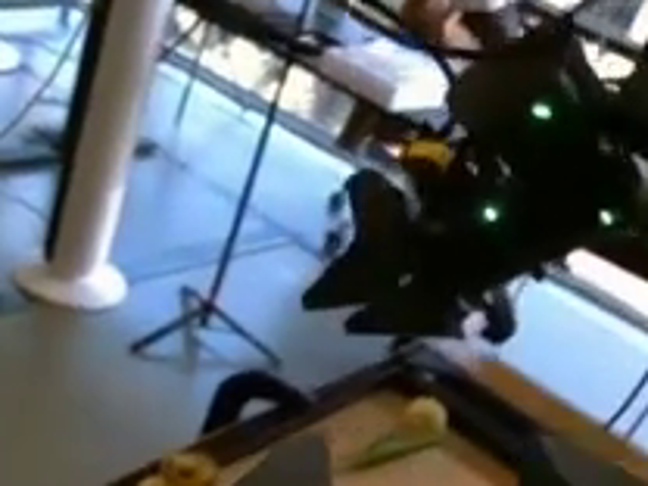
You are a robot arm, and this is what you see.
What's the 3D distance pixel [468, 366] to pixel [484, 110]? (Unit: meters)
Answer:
0.50
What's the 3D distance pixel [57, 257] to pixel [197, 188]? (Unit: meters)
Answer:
0.89
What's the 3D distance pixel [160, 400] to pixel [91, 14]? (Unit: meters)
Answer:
0.86
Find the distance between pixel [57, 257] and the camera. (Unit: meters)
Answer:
2.46
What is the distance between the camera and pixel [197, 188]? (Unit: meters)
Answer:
3.29
